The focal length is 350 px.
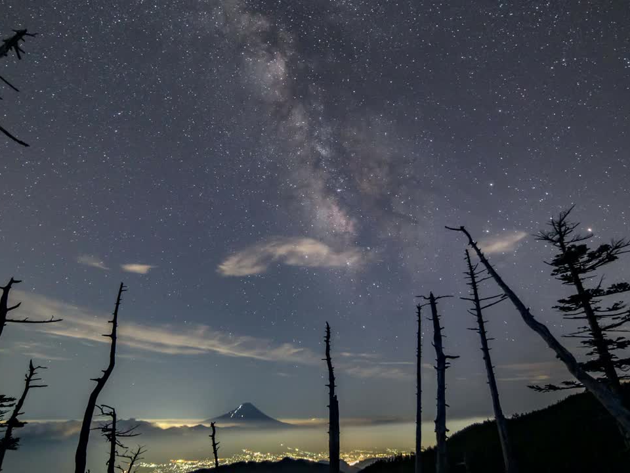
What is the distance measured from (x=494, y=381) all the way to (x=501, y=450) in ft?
21.5

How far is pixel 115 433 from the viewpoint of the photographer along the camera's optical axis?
2069cm

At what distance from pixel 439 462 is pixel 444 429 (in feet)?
5.19

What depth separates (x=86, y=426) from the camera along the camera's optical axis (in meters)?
15.1

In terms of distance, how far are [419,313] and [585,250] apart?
1219 centimetres

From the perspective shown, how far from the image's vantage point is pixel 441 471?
18.5m

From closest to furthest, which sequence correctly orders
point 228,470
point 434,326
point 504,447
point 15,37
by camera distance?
point 15,37
point 504,447
point 434,326
point 228,470

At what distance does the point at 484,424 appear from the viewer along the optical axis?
31.9 metres

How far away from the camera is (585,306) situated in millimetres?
17472

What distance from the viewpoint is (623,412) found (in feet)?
12.7

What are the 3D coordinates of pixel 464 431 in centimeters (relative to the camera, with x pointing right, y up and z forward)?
(1283, -1719, 3209)

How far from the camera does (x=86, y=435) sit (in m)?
14.7

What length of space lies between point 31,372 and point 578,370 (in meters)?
24.8

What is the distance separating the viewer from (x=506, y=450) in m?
18.6

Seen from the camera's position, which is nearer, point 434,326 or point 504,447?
point 504,447

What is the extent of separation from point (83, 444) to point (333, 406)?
13332mm

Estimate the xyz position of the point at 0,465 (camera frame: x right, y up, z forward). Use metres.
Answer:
(-21.28, -15.46, 20.95)

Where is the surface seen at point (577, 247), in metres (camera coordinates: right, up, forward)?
(12.00, -0.53, 17.64)

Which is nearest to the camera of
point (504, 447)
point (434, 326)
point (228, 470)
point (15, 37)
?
point (15, 37)

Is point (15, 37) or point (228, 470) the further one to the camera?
point (228, 470)

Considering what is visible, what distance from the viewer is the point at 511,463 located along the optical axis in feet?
60.3

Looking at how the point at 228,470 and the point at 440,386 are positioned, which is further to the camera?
the point at 228,470

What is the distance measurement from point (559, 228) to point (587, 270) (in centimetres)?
222
